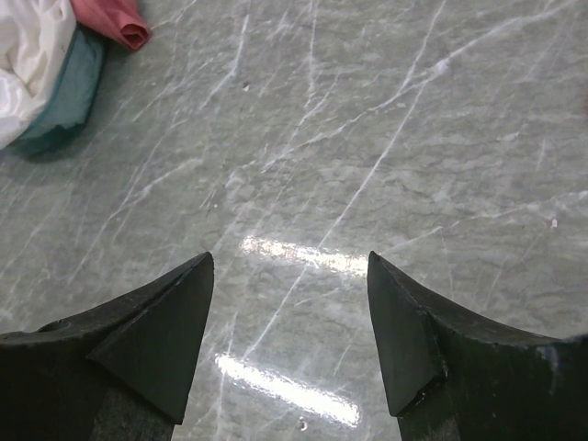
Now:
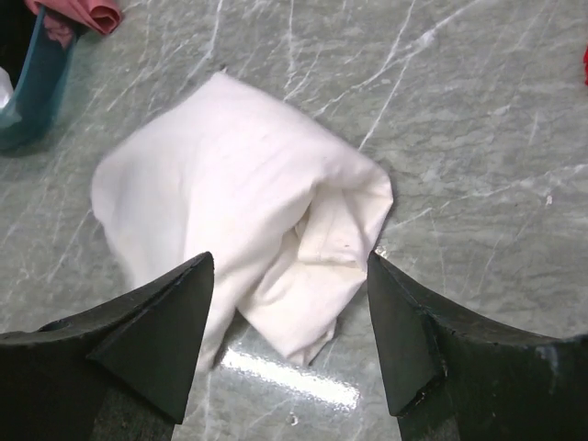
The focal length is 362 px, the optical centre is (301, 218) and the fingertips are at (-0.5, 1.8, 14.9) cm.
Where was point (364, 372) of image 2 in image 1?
[373, 381]
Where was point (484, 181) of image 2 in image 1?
[493, 203]
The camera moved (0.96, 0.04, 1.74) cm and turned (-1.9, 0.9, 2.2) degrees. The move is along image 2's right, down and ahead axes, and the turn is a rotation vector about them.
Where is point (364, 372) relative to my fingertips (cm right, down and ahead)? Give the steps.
In image 1: (373, 381)
Lens distortion: small
With the camera's turn undone = (373, 381) rotated by (1.9, -0.9, -2.2) degrees = (372, 364)
Shift in x = 372 - 364 = 8 px, too small to triangulate
Estimated depth ~ 28.4 cm
Right of the camera = (x - centre x) * depth / focal length = (364 - 301) * 28.4 / 362 = 4.9 cm
Down from the camera = (y - centre y) * depth / focal length = (372 - 218) * 28.4 / 362 = 12.1 cm
From the fingertips = (right, down, depth) - fingertips = (4.9, 12.1, 28.4) - (-0.5, 1.8, 14.9) = (5.4, 10.3, 13.5) cm
Between the fingers? no
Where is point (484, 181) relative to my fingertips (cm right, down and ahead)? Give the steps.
In image 1: (493, 203)
Lens distortion: small
With the camera's turn undone = (493, 203) rotated by (1.9, -0.9, -2.2) degrees = (485, 184)
Shift in y = 184 - 181 = 3 px, too small to triangulate
Estimated depth ~ 28.6 cm
Right of the camera ~ 14.6 cm
Down from the camera ~ -3.0 cm
From the fingertips = (right, down, depth) - fingertips = (14.6, -3.0, 28.6) - (-0.5, 1.8, 14.9) = (15.1, -4.8, 13.7) cm
Between the fingers? no
